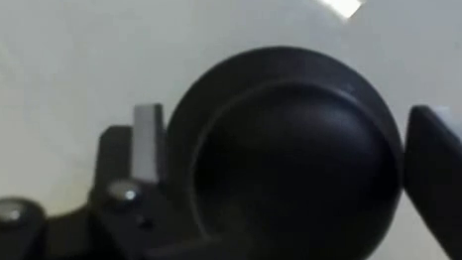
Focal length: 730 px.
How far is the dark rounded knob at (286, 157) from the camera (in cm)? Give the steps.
Actual size ~ 5.1 cm
Edge pixels: (188, 89), (388, 227)
Size in pixels = sqrt((388 - 188)**2 + (227 - 89)**2) = 243 px
Distance from the camera = focal length * actual size / size in pixels = 730 * 5.1 / 243 = 15.3 cm
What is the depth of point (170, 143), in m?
0.154
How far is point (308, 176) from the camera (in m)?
0.149
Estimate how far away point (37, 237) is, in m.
0.110
